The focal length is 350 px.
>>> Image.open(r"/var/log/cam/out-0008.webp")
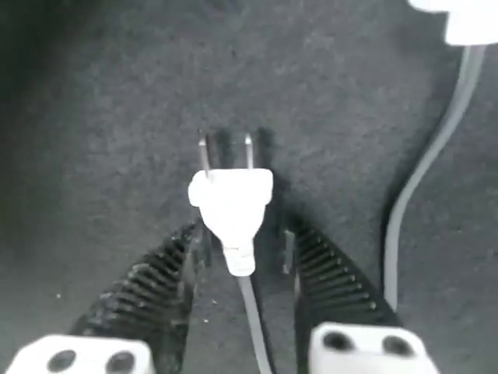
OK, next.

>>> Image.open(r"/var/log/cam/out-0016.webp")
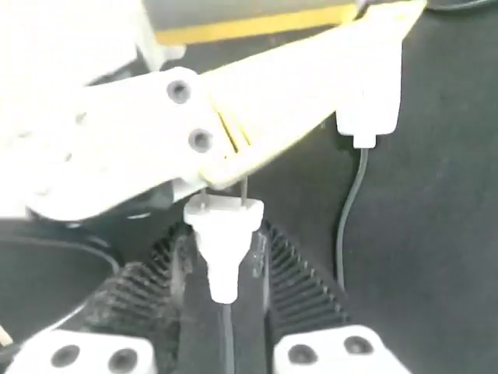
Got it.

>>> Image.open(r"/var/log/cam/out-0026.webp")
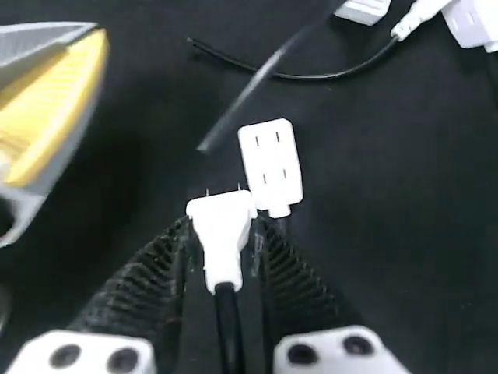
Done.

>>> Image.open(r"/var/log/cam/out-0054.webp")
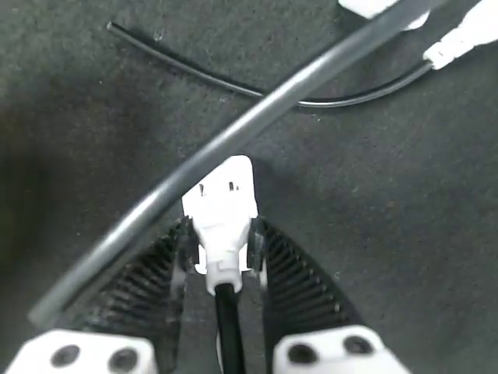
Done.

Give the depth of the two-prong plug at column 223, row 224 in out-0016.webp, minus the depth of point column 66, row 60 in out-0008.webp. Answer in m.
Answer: 0.024 meters
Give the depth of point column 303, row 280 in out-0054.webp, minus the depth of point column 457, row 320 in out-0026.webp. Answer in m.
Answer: -0.146 meters
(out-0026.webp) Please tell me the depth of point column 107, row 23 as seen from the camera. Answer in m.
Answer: 0.200 meters
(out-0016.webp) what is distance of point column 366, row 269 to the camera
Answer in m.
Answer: 0.222 meters
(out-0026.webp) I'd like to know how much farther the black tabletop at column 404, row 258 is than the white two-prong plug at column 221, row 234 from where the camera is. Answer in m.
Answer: 0.109 meters
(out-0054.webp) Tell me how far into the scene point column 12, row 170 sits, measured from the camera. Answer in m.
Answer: 0.157 meters
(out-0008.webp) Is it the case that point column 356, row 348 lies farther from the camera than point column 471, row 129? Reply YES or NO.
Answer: NO
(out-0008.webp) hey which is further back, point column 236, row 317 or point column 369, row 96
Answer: Point column 236, row 317
